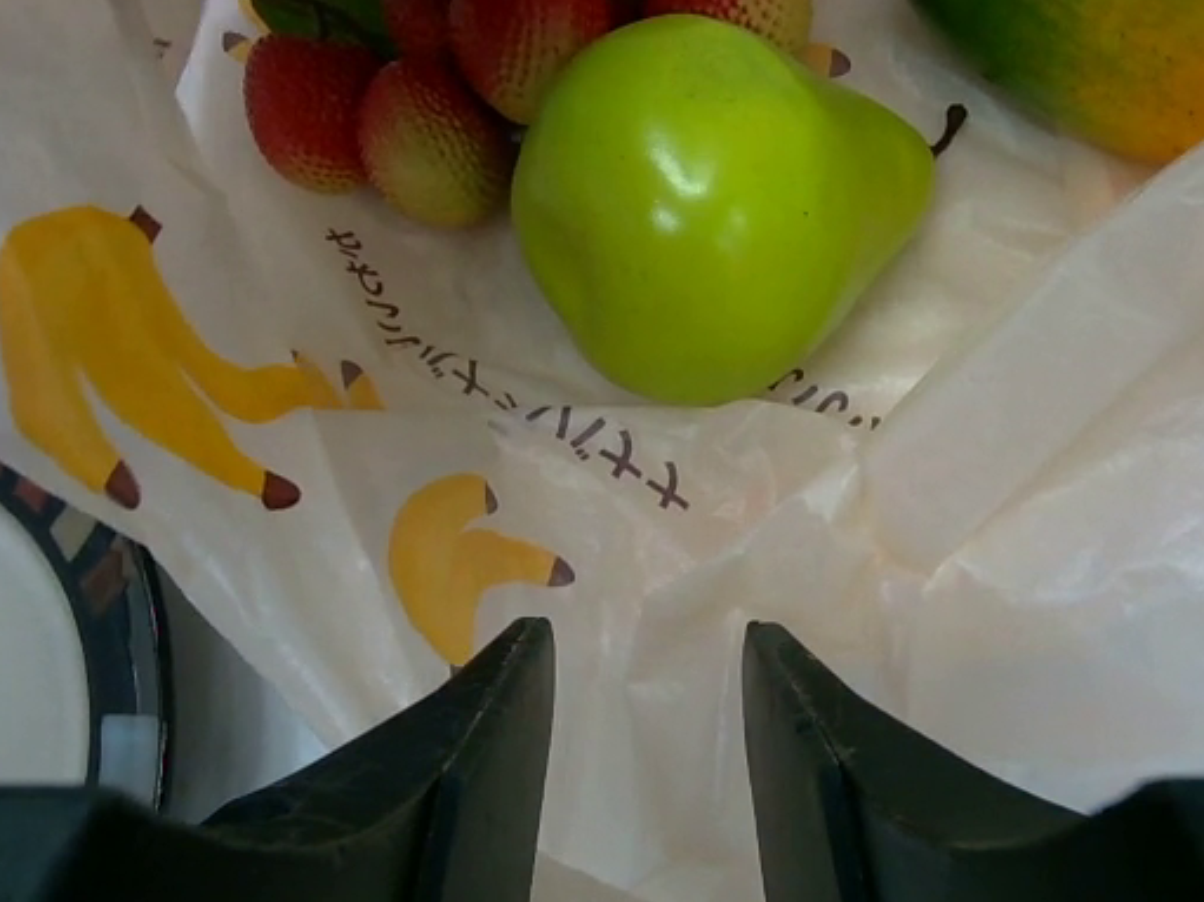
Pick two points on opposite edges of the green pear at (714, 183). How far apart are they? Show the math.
True span ≈ 7.5 cm
Opposite edges: (583, 52), (847, 317)
Apparent span = √((847 − 583)² + (317 − 52)²) = 374 px
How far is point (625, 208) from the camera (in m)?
0.173
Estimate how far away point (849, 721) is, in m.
0.096
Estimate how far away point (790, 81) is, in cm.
17.5
